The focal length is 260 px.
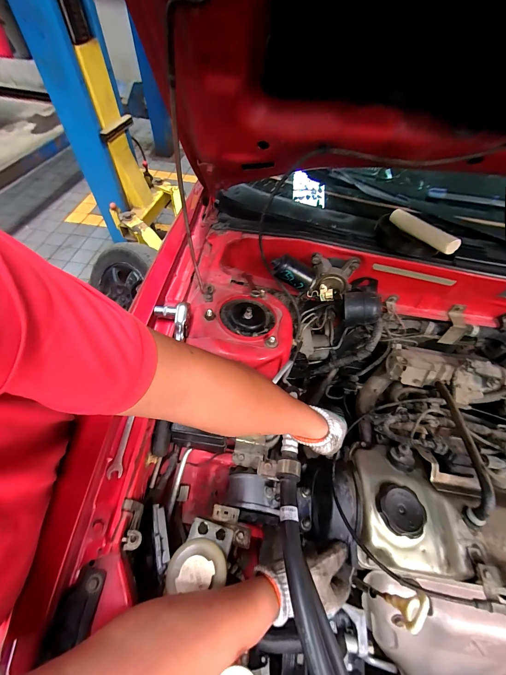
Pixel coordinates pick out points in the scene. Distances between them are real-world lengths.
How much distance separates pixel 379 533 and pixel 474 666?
28.7 centimetres

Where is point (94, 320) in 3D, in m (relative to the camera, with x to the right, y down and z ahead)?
(-0.120, -0.013, 0.200)

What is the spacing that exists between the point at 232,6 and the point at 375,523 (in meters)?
0.622

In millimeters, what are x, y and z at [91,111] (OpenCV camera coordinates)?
(-850, -1189, 1389)

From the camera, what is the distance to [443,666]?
0.418 meters

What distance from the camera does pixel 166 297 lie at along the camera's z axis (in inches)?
20.16

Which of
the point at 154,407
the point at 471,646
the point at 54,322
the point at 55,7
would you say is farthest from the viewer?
the point at 55,7

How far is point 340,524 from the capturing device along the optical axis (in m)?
0.417

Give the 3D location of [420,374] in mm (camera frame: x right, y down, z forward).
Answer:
(347, 76, 549)

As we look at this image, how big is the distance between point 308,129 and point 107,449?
56.1 centimetres

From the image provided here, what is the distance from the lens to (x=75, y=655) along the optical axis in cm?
23.2

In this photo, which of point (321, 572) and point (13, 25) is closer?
point (321, 572)

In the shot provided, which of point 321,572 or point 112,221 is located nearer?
point 321,572

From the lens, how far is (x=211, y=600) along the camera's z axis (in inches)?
11.66

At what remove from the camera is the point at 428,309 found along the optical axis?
639mm

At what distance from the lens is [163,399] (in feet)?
0.806

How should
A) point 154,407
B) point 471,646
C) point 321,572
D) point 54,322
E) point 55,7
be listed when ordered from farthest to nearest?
1. point 55,7
2. point 471,646
3. point 321,572
4. point 154,407
5. point 54,322

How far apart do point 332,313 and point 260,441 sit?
41.0cm

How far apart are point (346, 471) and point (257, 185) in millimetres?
654

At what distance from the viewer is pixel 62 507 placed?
338 mm

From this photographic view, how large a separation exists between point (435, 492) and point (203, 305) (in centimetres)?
50.5

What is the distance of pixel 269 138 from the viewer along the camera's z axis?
430 millimetres

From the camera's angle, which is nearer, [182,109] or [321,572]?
[321,572]
